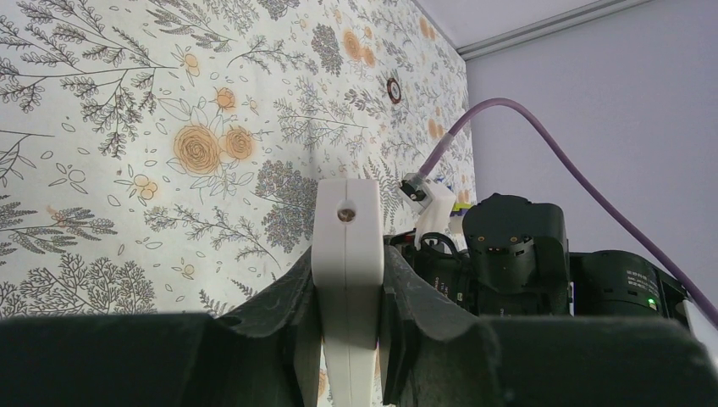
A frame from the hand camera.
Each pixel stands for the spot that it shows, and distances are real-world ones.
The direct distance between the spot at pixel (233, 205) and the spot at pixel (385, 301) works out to 0.240 meters.
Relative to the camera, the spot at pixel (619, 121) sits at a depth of 0.747 meters.
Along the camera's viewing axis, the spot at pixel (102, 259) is 0.224 meters out.
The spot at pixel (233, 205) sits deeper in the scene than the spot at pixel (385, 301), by 0.209 meters.
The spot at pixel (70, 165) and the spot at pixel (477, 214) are 0.270 meters apart.
